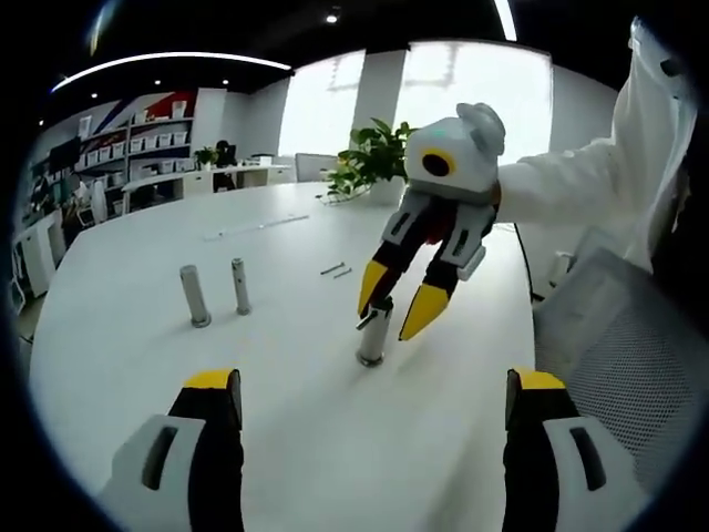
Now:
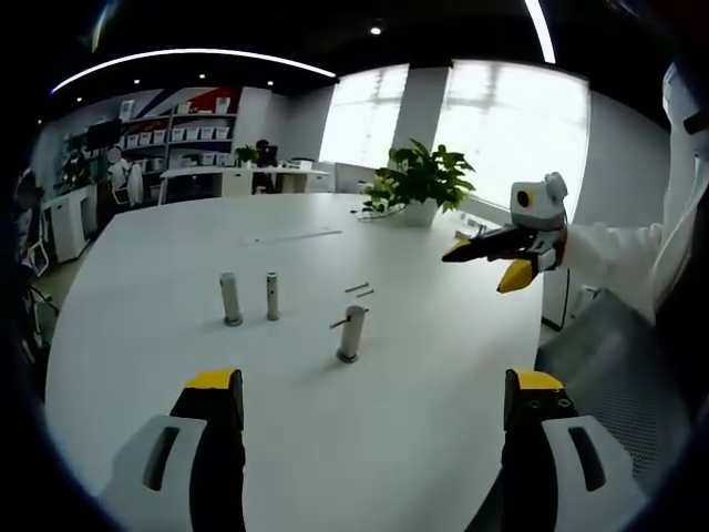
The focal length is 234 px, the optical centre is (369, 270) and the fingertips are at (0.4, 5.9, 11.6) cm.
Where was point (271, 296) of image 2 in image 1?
[239, 285]
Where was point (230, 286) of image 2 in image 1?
[193, 281]
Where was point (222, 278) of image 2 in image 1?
[182, 272]
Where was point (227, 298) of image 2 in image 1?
[191, 295]
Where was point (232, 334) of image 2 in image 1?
[201, 335]
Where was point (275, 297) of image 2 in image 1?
[243, 286]
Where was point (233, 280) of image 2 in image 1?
[195, 274]
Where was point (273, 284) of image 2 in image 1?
[239, 271]
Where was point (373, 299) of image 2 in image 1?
[352, 278]
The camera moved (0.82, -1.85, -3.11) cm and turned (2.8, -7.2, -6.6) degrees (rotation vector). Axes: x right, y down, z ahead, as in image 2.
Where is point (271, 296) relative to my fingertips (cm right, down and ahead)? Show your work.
Match in image 1: (239, 285)
Lens distortion: too large to triangulate
Depth by eye ≈ 26.7 cm
Right of the camera ≈ -11.9 cm
Down from the camera ≈ 3.2 cm
From the fingertips = (right, down, depth) - fingertips = (-11.9, 3.2, 26.7) - (0.4, 5.9, 11.6) = (-12.3, -2.7, 15.1) cm
Between the fingers? no
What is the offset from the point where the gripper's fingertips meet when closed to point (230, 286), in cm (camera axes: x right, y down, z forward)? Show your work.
Match in image 1: (193, 281)
Lens distortion: too large to triangulate
Depth by eye ≈ 23.4 cm
Right of the camera ≈ -15.9 cm
Down from the camera ≈ 1.9 cm
From the fingertips = (right, down, depth) - fingertips = (-15.9, 1.9, 23.4) - (0.4, 5.9, 11.6) = (-16.3, -4.0, 11.8) cm
Between the fingers? no
